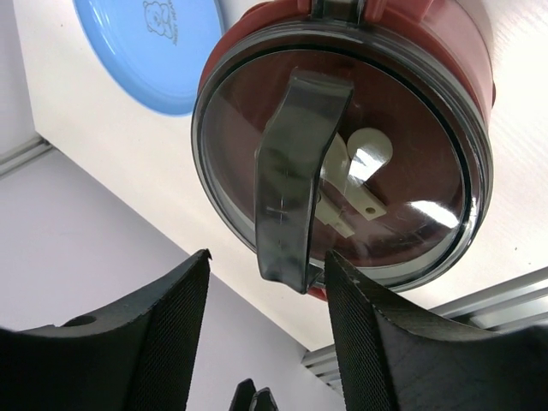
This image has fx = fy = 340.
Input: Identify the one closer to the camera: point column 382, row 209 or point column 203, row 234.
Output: Point column 382, row 209, it seems.
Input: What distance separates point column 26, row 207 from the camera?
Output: About 0.642 m from the camera.
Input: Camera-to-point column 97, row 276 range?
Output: It's 0.635 m away.
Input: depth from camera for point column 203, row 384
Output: About 0.619 m.
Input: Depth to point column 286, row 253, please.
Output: About 0.148 m.
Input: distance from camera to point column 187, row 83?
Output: The depth is 0.391 m.
